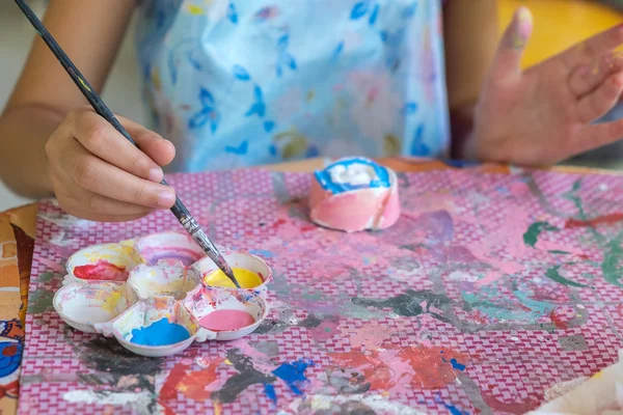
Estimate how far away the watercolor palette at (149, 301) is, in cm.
58.9
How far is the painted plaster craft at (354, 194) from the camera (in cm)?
75.0
